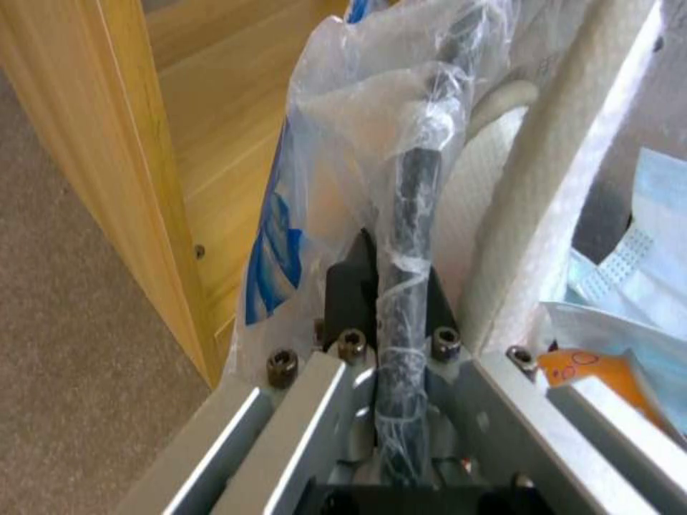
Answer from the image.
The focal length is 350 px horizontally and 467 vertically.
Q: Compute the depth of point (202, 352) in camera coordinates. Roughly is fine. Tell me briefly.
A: It's roughly 33 centimetres from the lens.
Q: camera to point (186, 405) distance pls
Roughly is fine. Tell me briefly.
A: It's 39 centimetres away.
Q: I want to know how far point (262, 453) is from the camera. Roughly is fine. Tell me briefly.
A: About 7 centimetres.
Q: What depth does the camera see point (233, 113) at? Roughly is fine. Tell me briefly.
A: About 47 centimetres.
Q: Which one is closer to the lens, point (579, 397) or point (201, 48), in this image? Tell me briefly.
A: Point (579, 397), it seems.
